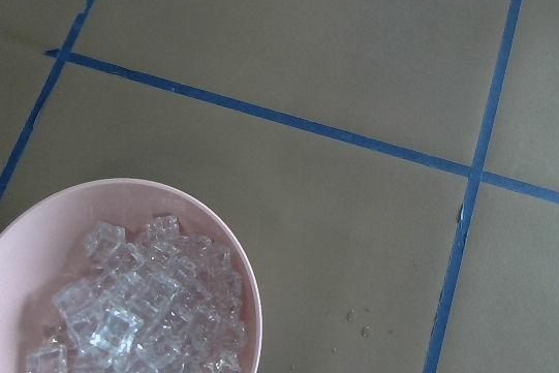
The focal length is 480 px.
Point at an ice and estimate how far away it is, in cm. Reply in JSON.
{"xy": [47, 363], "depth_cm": 35.2}
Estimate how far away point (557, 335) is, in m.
0.396
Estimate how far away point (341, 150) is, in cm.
43.4
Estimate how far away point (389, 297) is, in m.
0.403
